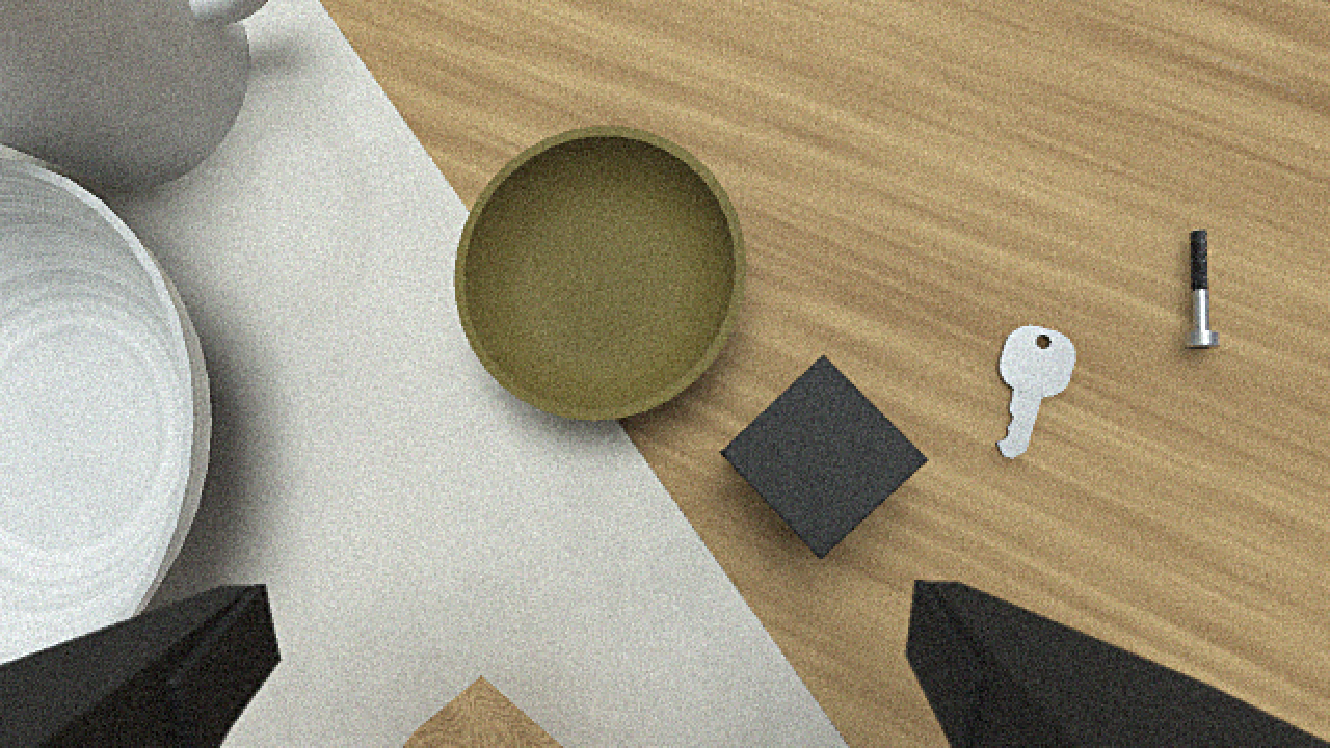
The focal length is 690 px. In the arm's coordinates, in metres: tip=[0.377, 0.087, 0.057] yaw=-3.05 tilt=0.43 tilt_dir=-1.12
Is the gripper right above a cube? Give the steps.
Cube: at (823, 456)
Spot straight below the gripper: (672, 536)
Error right in the image ≈ 0.041 m
Error up in the image ≈ 0.024 m
Image right, in the arm's axes = (cos(yaw), sin(yaw)) = (cos(-3.05), sin(-3.05)) = (-0.996, -0.091)
Image up, in the arm's axes = (-sin(yaw), cos(yaw)) = (0.091, -0.996)
Move = error right * image right + error up * image up = 0.041 * (-0.996, -0.091) + 0.024 * (0.091, -0.996) = (-0.039, -0.028) m
Goal = tip + move = (0.377, 0.087) + (-0.039, -0.028) = (0.338, 0.059) m
Distance to move = sqrt((-0.039)^2 + (-0.028)^2) = 0.048 m
Lined up (within 0.02 m)? 0.048 >= 0.02, so no
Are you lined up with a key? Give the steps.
Key: at (1031, 379)
Spot straight below the gripper: (672, 536)
Error right in the image ≈ 0.100 m
Error up in the image ≈ 0.045 m
Image right, in the arm's axes = (cos(yaw), sin(yaw)) = (cos(-3.05), sin(-3.05)) = (-0.996, -0.091)
Image up, in the arm's axes = (-sin(yaw), cos(yaw)) = (0.091, -0.996)
Move = error right * image right + error up * image up = 0.100 * (-0.996, -0.091) + 0.045 * (0.091, -0.996) = (-0.096, -0.054) m
Goal = tip + move = (0.377, 0.087) + (-0.096, -0.054) = (0.281, 0.033) m
Distance to move = sqrt((-0.096)^2 + (-0.054)^2) = 0.110 m
Lined up (within 0.02 m)? 0.110 >= 0.02, so no
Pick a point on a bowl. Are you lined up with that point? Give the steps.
Bowl: at (599, 273)
Spot straight below the gripper: (672, 536)
Error right in the image ≈ -0.022 m
Error up in the image ≈ 0.078 m
Image right, in the arm's axes = (cos(yaw), sin(yaw)) = (cos(-3.05), sin(-3.05)) = (-0.996, -0.091)
Image up, in the arm's axes = (-sin(yaw), cos(yaw)) = (0.091, -0.996)
Move = error right * image right + error up * image up = -0.022 * (-0.996, -0.091) + 0.078 * (0.091, -0.996) = (0.029, -0.076) m
Goal = tip + move = (0.377, 0.087) + (0.029, -0.076) = (0.406, 0.011) m
Distance to move = sqrt(0.029^2 + (-0.076)^2) = 0.081 m
Lined up (within 0.02 m)? 0.081 >= 0.02, so no
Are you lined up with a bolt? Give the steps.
Bolt: at (1200, 296)
Spot straight below the gripper: (672, 536)
Error right in the image ≈ 0.143 m
Error up in the image ≈ 0.066 m
Image right, in the arm's axes = (cos(yaw), sin(yaw)) = (cos(-3.05), sin(-3.05)) = (-0.996, -0.091)
Image up, in the arm's axes = (-sin(yaw), cos(yaw)) = (0.091, -0.996)
Move = error right * image right + error up * image up = 0.143 * (-0.996, -0.091) + 0.066 * (0.091, -0.996) = (-0.136, -0.079) m
Goal = tip + move = (0.377, 0.087) + (-0.136, -0.079) = (0.241, 0.008) m
Distance to move = sqrt((-0.136)^2 + (-0.079)^2) = 0.157 m
Lined up (within 0.02 m)? 0.157 >= 0.02, so no
